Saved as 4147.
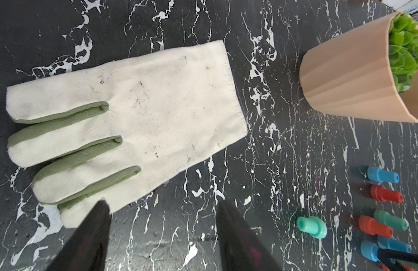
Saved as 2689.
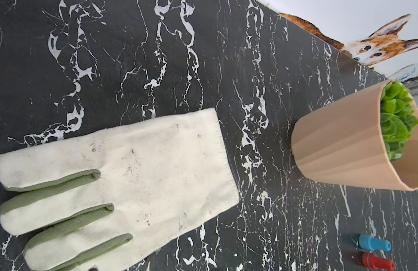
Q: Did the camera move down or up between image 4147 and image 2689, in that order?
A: Up
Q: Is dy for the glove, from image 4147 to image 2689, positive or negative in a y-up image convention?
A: Negative
